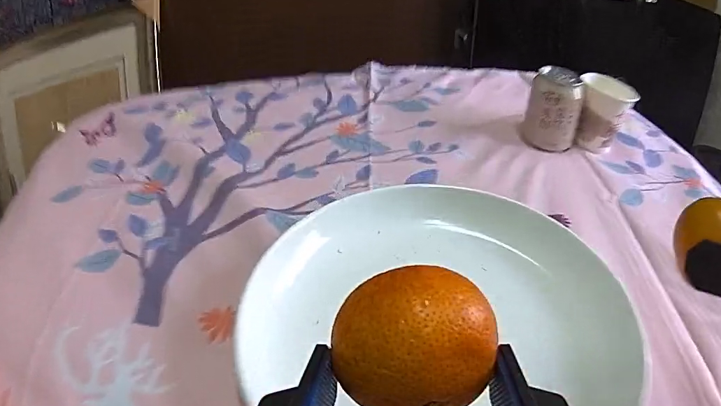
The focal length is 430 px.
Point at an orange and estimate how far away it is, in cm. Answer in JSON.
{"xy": [415, 337], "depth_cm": 9.5}
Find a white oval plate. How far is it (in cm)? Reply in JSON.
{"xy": [563, 312], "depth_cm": 29.2}
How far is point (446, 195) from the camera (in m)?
0.345
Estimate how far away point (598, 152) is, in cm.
49.4
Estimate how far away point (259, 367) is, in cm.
22.2
